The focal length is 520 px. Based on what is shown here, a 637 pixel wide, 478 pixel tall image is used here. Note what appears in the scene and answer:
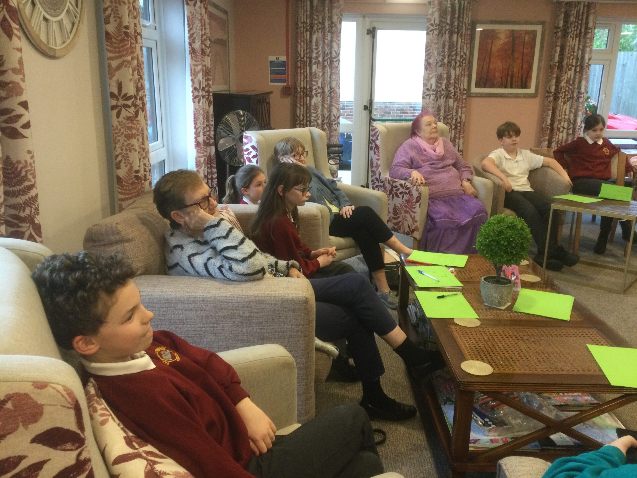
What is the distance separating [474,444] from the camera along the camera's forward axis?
5.32ft

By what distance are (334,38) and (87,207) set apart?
12.8 feet

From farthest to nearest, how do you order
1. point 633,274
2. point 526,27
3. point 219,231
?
point 526,27 → point 633,274 → point 219,231

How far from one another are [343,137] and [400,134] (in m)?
2.08

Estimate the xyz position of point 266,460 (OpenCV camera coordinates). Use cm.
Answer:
(-11, 48, 114)

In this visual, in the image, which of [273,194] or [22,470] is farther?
[273,194]

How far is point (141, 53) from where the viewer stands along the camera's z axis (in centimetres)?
229

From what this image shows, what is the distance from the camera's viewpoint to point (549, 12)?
5422 mm

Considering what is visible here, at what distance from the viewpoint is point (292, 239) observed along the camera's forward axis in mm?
2229

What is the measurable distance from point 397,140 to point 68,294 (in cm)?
336

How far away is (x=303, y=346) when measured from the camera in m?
1.61

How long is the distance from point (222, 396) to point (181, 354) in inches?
5.4

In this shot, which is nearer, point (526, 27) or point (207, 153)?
point (207, 153)

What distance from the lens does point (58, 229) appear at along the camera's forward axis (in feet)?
6.10

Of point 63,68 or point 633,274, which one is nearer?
point 63,68

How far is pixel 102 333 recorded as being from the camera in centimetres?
91

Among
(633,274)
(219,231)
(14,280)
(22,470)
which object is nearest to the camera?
(22,470)

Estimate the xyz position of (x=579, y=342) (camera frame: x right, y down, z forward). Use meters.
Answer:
(0.87, 0.34, 1.74)

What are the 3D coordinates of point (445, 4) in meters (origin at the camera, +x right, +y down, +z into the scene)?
(1.28, -2.37, 5.29)

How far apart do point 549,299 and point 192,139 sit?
103 inches

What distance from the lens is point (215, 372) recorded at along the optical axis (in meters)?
1.19

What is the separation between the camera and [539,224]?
12.1 ft

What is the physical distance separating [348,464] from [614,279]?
9.97 ft
